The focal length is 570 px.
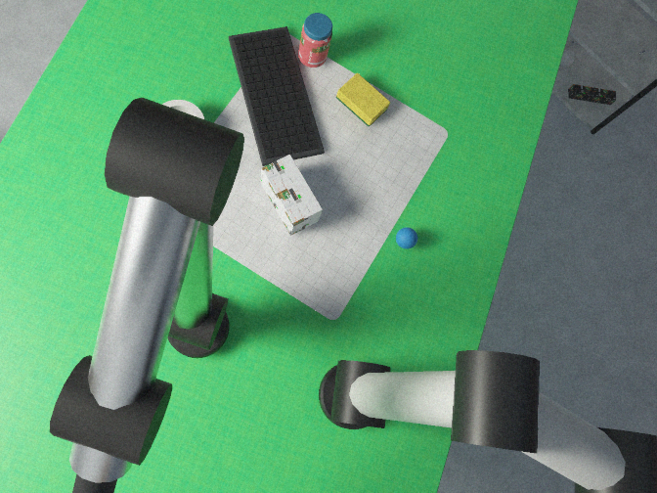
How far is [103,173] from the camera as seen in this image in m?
1.102

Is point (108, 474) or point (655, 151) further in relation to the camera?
point (655, 151)

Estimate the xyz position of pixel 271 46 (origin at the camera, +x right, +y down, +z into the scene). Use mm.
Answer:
(-122, -426, 1211)

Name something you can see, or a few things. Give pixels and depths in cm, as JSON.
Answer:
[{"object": "box", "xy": [290, 195], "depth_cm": 106.4}, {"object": "sponge", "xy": [363, 100], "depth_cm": 119.0}, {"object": "jar", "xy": [315, 40], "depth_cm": 113.7}, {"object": "ball", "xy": [407, 238], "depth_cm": 111.2}]

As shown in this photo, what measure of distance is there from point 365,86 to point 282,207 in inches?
13.16

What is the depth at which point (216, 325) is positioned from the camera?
0.870m

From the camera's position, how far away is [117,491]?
3.151 ft

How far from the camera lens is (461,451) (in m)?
1.983

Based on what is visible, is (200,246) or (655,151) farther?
(655,151)

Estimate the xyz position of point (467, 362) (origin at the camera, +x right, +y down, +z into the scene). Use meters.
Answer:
(0.155, 0.129, 0.640)

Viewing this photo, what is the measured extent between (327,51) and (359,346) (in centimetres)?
60.7

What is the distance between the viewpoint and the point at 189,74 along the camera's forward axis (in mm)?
1184

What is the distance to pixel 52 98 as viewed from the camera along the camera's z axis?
3.700 ft

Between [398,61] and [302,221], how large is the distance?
18.09 inches

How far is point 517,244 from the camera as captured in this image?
7.282 ft

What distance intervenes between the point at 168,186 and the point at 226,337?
609 mm

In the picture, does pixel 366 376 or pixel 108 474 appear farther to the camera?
pixel 366 376

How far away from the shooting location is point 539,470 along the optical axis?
2004 millimetres
